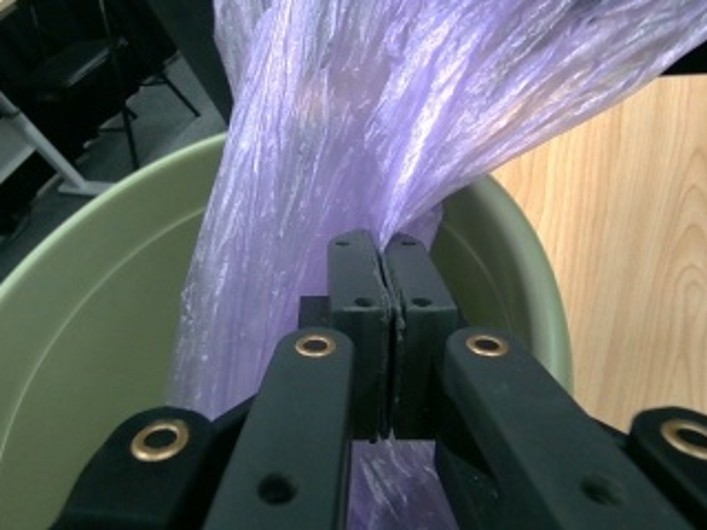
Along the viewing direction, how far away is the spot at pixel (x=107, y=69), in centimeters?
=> About 200.7 centimeters.
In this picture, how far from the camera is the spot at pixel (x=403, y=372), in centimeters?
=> Maybe 8.3 centimeters.
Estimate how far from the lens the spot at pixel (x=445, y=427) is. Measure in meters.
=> I'd say 0.077 meters.
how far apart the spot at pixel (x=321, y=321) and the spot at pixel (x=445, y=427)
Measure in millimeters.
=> ~29 millimeters
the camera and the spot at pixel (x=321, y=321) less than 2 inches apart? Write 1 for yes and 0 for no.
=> 0
